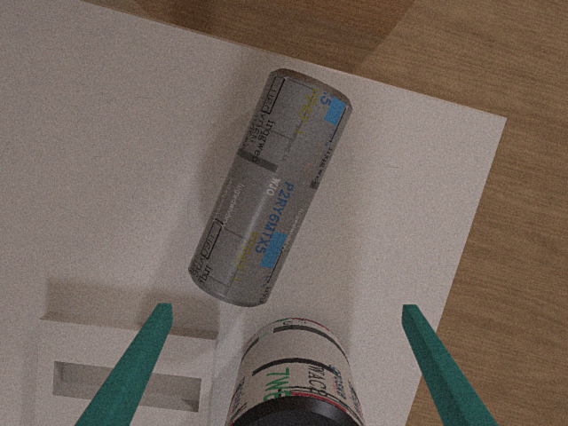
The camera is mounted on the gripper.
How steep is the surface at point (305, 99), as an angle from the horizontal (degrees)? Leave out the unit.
2

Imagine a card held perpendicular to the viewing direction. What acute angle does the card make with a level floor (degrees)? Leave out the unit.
7

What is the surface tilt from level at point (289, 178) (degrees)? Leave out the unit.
19

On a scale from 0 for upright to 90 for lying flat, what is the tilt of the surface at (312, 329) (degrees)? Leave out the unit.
0

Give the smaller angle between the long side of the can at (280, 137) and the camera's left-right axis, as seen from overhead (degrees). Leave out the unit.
66

